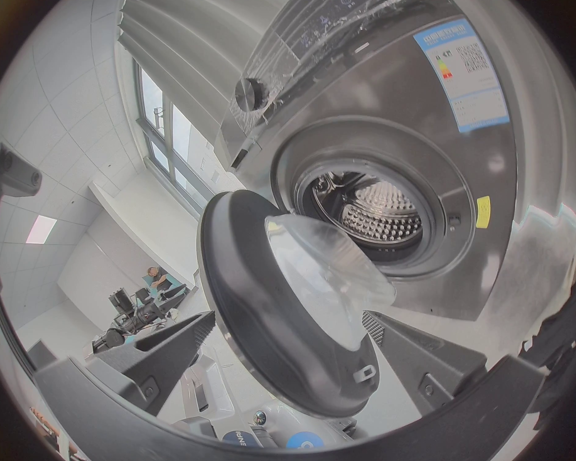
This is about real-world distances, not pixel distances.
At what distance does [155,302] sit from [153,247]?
10.058 feet

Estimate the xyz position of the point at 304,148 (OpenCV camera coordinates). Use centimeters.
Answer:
(2.9, -14.0, 25.5)

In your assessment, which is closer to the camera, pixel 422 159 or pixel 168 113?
pixel 422 159

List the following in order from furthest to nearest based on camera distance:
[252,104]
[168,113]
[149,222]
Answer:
[149,222] > [168,113] > [252,104]

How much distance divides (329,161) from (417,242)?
275mm

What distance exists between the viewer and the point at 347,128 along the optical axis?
0.604 ft

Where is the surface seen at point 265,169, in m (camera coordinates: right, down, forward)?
(-0.052, -0.144, 0.360)

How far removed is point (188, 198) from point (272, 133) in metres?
4.01

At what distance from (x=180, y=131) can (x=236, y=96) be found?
2.31 meters

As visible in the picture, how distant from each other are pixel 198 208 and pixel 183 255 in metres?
1.18

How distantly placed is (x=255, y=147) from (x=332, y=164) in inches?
6.74

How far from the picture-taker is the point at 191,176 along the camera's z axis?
232.9cm

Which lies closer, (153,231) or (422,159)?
(422,159)

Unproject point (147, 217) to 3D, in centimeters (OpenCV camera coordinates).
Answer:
(-300.4, -29.2, 272.1)

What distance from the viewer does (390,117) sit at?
0.460 ft

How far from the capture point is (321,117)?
19.1 cm

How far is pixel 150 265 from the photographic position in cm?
283.7

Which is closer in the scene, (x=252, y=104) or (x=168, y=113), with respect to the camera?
(x=252, y=104)

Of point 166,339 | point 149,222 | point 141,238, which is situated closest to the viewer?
point 166,339

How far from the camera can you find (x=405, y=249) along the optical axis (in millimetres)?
339

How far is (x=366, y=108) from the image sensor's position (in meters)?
0.15

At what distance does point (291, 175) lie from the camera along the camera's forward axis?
0.33 metres

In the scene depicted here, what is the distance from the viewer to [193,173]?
2329 millimetres
